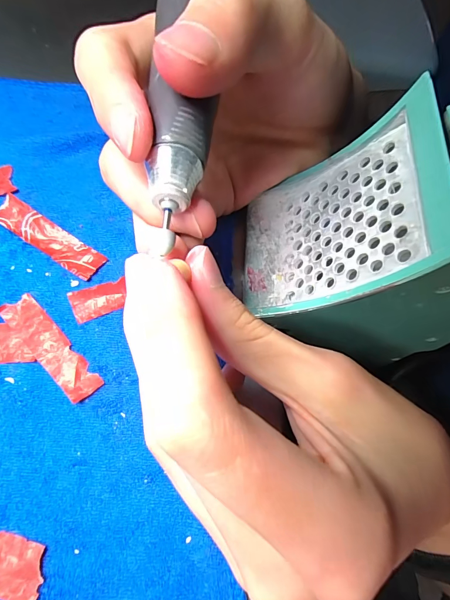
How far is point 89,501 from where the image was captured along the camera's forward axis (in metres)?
0.13

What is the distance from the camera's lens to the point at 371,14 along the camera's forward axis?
36.2 cm

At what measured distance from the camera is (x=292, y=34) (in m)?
0.12

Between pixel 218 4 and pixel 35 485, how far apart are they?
173 mm

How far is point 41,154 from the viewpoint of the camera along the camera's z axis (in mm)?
192

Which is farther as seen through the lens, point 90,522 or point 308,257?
point 308,257

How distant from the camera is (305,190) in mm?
174

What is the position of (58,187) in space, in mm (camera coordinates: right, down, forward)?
(-91, -60, 188)

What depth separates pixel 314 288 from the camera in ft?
0.50

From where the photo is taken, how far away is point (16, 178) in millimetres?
185

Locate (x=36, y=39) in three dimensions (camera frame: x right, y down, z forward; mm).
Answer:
(-162, -221, 310)

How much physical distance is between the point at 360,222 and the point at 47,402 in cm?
15.5

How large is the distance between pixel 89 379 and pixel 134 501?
5.5 centimetres

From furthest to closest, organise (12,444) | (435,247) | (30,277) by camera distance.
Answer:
(30,277) > (12,444) > (435,247)

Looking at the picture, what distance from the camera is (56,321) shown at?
0.513 feet

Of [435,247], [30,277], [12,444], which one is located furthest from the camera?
[30,277]

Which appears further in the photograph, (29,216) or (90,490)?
(29,216)

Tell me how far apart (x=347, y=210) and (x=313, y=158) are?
0.04m

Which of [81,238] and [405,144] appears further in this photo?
[81,238]

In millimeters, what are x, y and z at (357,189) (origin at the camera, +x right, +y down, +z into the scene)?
(57, -47, 151)

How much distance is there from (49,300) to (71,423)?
0.198 feet

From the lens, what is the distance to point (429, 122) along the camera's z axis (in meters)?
0.13
